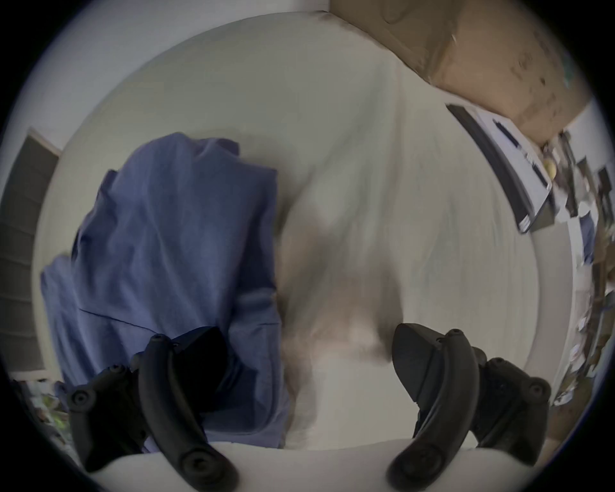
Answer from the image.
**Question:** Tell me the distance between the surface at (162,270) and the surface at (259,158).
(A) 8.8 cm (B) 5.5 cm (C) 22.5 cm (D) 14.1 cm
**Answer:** A

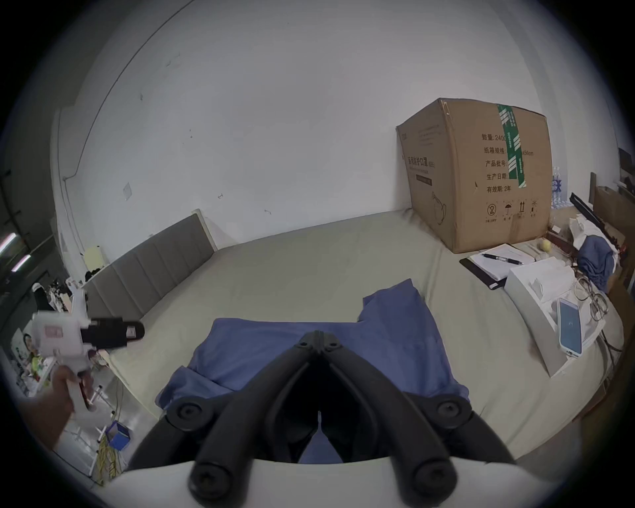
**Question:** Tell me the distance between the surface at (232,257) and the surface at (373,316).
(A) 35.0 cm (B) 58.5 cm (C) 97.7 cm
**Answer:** C

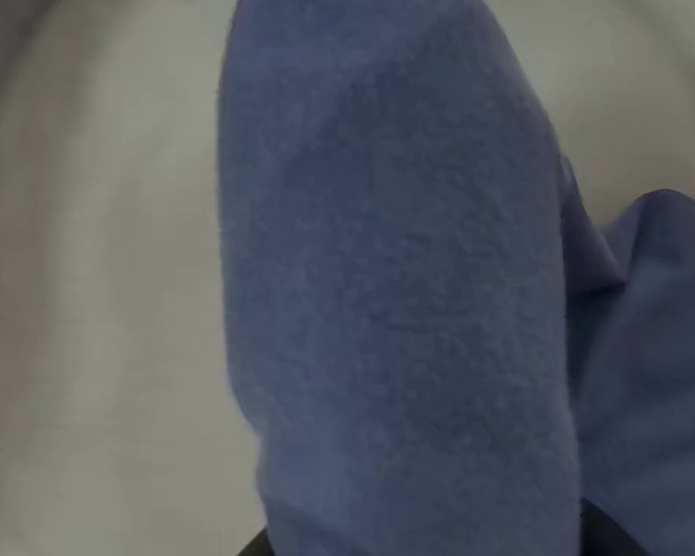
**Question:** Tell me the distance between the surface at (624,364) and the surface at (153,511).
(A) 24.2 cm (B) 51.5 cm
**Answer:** A

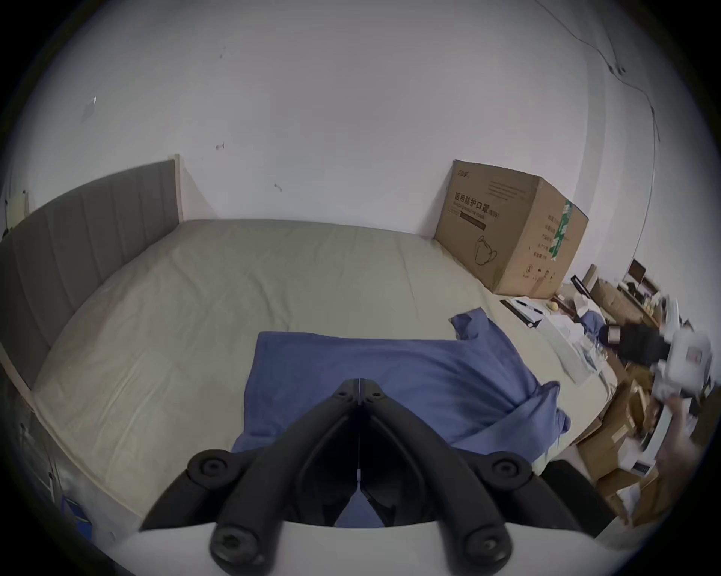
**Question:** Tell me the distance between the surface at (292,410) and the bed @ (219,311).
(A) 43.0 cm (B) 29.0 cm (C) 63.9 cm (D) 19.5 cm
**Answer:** B

